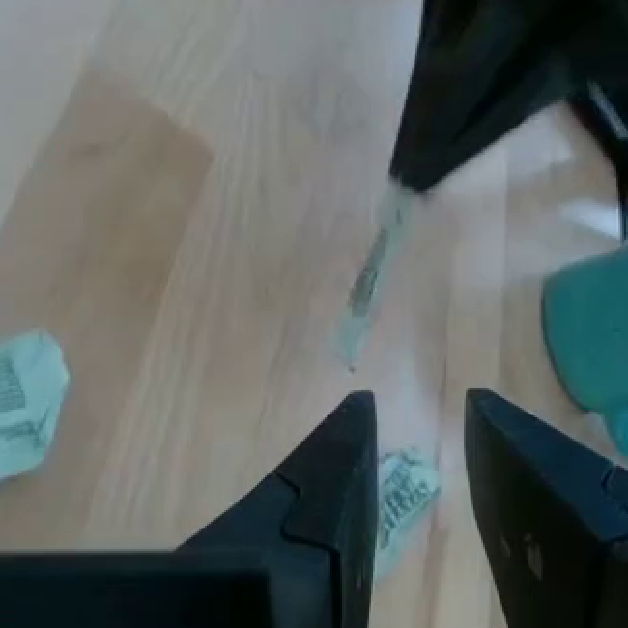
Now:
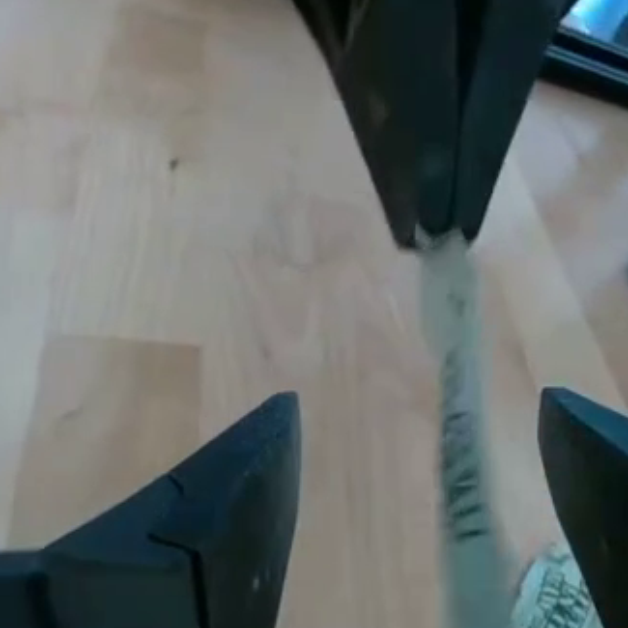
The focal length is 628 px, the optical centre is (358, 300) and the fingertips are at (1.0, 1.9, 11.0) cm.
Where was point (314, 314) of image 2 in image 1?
[310, 178]
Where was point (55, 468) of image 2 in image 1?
[60, 187]
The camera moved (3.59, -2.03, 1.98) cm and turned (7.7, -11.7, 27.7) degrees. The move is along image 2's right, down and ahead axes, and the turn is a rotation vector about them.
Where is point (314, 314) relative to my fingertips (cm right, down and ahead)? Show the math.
Same point in image 1: (310, 178)
Lens distortion: small
With the camera's turn undone = (310, 178) rotated by (-7.7, 11.7, -27.7) degrees = (403, 266)
Disparity in x = 403 − 314 = 89 px
Pixels from centre = 403 − 358 = 45 px
Depth = (focal length × move right − pixels from centre × move ahead) ÷ disparity = (628 × 3.59 − 45 × 1.98) ÷ 89 = (2254.52 − 89.1) ÷ 89 = 2165.42 ÷ 89 = 24.3 cm
Right of the camera = (x − centre x) × depth ÷ focal length = (314 − 358) × 24.3 ÷ 628 = -1.7 cm
Down from the camera = (y − centre y) × depth ÷ focal length = (314 − 300) × 24.3 ÷ 628 = 0.5 cm
From the fingertips = (right, down, depth) − fingertips = (-1.7, 0.5, 24.3) − (1.0, 1.9, 11.0) = (-2.7, -1.4, 13.3) cm
Would closing now pinch that exact spot? no
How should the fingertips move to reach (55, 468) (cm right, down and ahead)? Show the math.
Same point in image 1: (60, 187)
Lens distortion: small
With the camera's turn undone = (60, 187) rotated by (-7.7, 11.7, -27.7) degrees = (204, 385)
Disparity in x = 204 − 55 = 149 px
Pixels from centre = 204 − 358 = -154 px
Depth = (focal length × move right − pixels from centre × move ahead) ÷ disparity = (628 × 3.59 − (-154) × 1.98) ÷ 149 = (2254.52 − (-304.92)) ÷ 149 = 2559.44 ÷ 149 = 17.2 cm
Right of the camera = (x − centre x) × depth ÷ focal length = (55 − 358) × 17.2 ÷ 628 = -8.3 cm
Down from the camera = (y − centre y) × depth ÷ focal length = (468 − 300) × 17.2 ÷ 628 = 4.6 cm
From the fingertips = (right, down, depth) − fingertips = (-8.3, 4.6, 17.2) − (1.0, 1.9, 11.0) = (-9.3, 2.7, 6.2) cm
Would closing now pinch that exact spot? no
